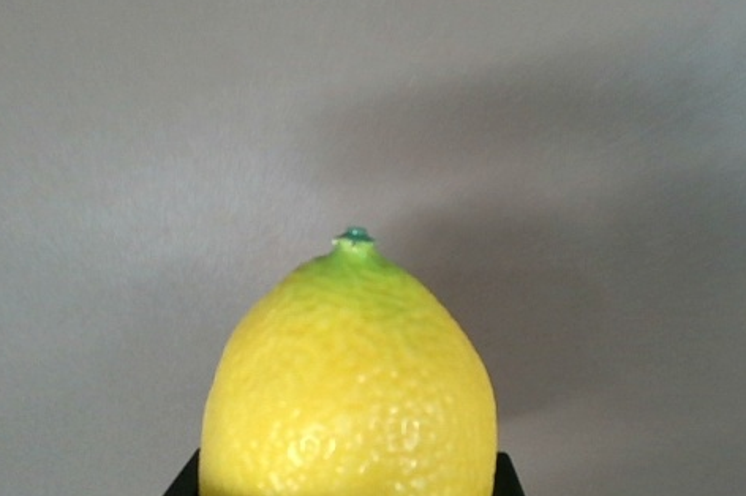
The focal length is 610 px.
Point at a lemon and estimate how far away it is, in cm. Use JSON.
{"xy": [348, 446], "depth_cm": 10.9}
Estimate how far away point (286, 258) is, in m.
0.221
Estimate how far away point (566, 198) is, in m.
0.218
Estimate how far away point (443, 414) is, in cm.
11.6
